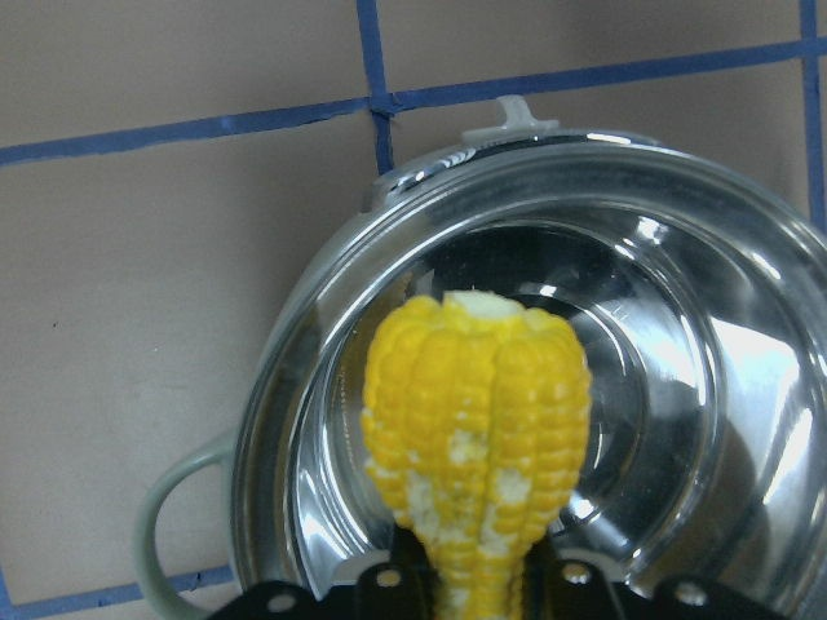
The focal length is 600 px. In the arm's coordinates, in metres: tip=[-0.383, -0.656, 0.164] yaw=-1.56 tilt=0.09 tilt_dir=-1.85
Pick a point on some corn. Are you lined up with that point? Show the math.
Corn: at (476, 439)
Where the gripper would land: (463, 526)
Offset right in the image ≈ -0.002 m
Offset up in the image ≈ 0.035 m
Image right, in the arm's axes = (cos(yaw), sin(yaw)) = (cos(-1.56), sin(-1.56)) = (0.011, -1.000)
Image up, in the arm's axes = (-sin(yaw), cos(yaw)) = (1.000, 0.011)
Move = offset right · image right + offset up · image up = -0.002 · (0.011, -1.000) + 0.035 · (1.000, 0.011) = (0.035, 0.002) m
Target = tip + move = (-0.383, -0.656) + (0.035, 0.002) = (-0.348, -0.654) m
Distance to move = √(0.035² + 0.002²) = 0.035 m
Lined up (within 0.02 m)? 0.035 ≥ 0.02, so no
